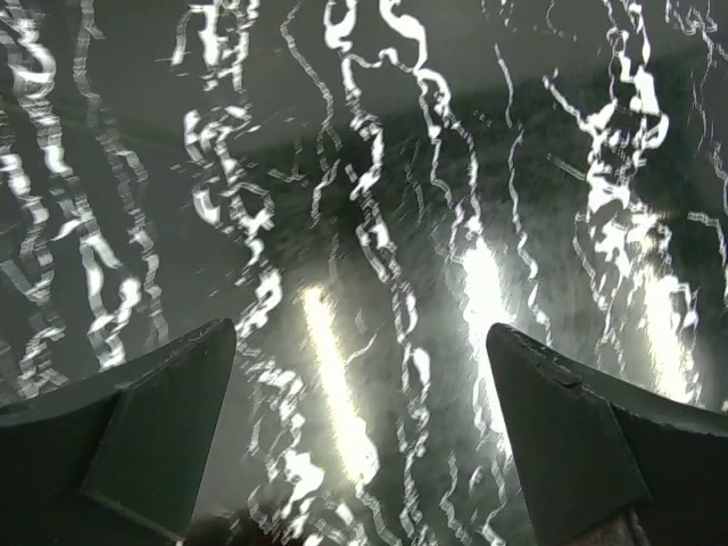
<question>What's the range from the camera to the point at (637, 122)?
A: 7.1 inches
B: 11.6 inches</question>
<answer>B</answer>
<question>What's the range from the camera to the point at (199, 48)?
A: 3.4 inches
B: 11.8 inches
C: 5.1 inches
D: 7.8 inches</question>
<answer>B</answer>
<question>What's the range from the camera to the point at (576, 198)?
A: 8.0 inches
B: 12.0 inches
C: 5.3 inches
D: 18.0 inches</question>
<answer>B</answer>
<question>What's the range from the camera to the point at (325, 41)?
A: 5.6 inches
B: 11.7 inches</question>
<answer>B</answer>
